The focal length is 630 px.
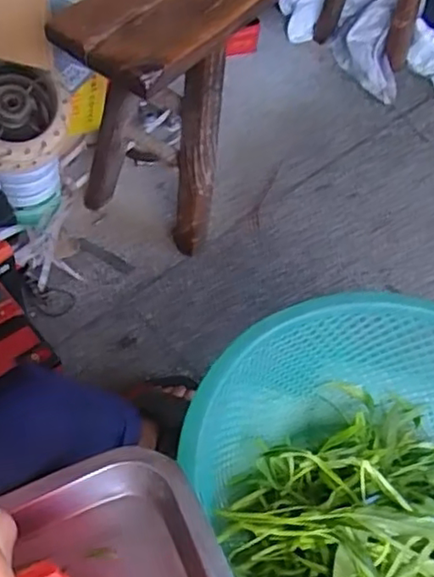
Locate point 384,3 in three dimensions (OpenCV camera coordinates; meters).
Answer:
(0.315, -0.552, 1.316)

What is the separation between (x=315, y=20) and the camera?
4.644 feet

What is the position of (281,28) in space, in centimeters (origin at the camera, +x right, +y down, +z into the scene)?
(13.0, -56.1, 142.9)

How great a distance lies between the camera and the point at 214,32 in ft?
2.316

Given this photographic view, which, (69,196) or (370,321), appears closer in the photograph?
(370,321)

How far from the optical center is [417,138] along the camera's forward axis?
1.254 meters

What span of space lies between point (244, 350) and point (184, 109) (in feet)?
1.304

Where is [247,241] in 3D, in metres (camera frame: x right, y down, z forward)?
(0.044, -0.074, 1.054)

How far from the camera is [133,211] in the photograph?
1.066 meters

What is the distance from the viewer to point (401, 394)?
0.668 meters

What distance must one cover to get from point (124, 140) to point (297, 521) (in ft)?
2.066

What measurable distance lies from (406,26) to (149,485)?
46.66 inches

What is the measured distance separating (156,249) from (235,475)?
494 millimetres

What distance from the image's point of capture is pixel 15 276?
3.036 ft

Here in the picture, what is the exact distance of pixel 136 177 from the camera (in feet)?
3.695

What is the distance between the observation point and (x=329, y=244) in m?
1.067

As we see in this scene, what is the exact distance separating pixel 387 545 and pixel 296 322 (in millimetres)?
196

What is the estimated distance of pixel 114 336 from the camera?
908mm

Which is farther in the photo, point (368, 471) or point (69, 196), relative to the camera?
point (69, 196)

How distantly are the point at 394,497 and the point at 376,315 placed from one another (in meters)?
0.159
